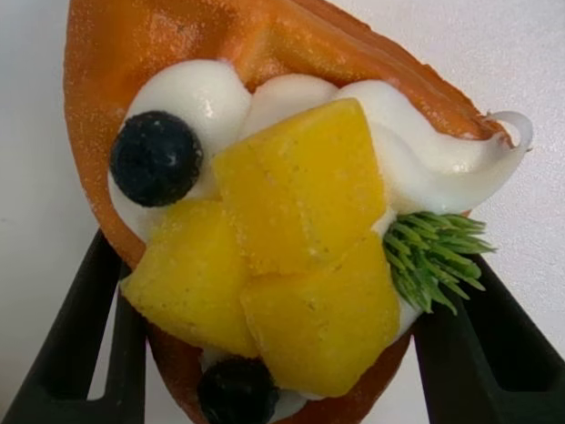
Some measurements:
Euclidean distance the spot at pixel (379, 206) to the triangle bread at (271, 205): 1.8 centimetres
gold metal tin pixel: No gold metal tin visible
